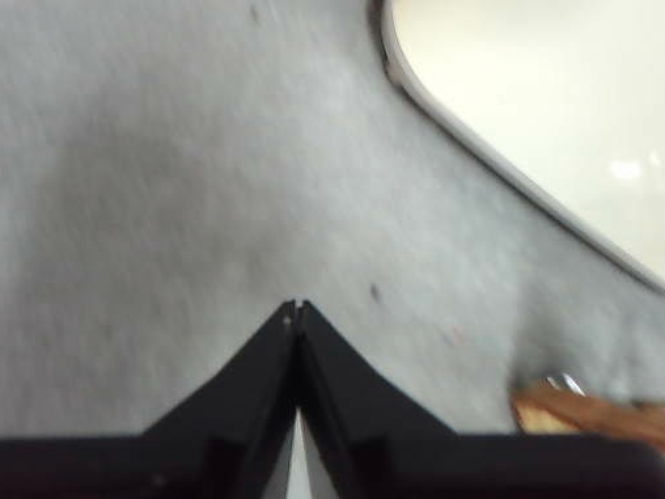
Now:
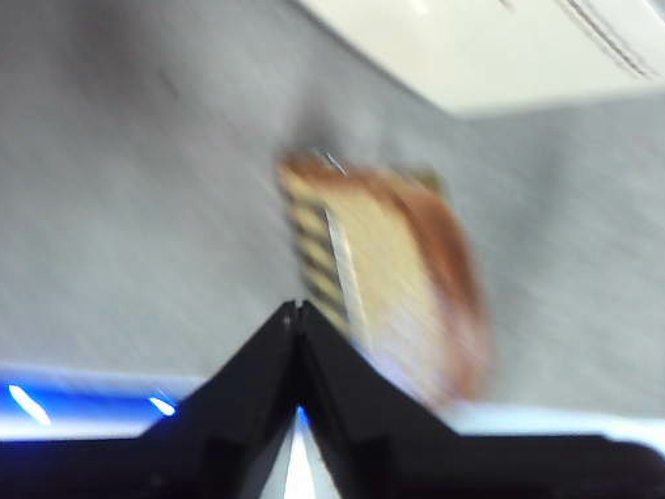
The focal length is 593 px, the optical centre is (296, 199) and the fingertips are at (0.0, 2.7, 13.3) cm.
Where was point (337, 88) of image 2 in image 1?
[564, 285]
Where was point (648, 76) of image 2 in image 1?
out of view
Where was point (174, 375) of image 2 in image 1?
out of view
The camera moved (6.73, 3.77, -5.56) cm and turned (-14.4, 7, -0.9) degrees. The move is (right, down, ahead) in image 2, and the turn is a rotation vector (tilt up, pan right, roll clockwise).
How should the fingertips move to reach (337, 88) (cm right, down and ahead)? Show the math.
In image 1: (564, 285)
Lens distortion: small
Without the rotation = (564, 285) rotated by (14.4, -7, 0.9) degrees = (479, 138)
Shift in x = 479 - 337 = 142 px
Pixels from centre = 479 - 296 = 183 px
Depth = (focal length · move right - pixels from centre · move ahead) / shift = (593 · 6.73 - 183 · (-5.56)) / 142 = (3990.89 - (-1017.48)) / 142 = 5008.37 / 142 = 35.3 cm
Right of the camera = (x - centre x) · depth / focal length = (337 - 296) · 35.3 / 593 = 2.4 cm
Down from the camera = (y - centre y) · depth / focal length = (88 - 199) · 35.3 / 593 = -6.6 cm
Offset = (right, down, depth) - fingertips = (2.4, -6.6, 35.3) - (0.0, 2.7, 13.3) = (2.4, -9.3, 22.0) cm
Would closing now pinch that exact spot? no
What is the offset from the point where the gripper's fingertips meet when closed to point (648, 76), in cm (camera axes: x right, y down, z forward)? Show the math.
In image 1: out of view, so can't triangulate
Depth by eye ≈ 26.9 cm
Right of the camera ≈ 15.8 cm
Down from the camera ≈ -5.6 cm
Offset = (right, down, depth) - fingertips = (15.8, -5.6, 26.9) - (0.0, 2.7, 13.3) = (15.8, -8.3, 13.6) cm
Would closing now pinch that exact spot? no
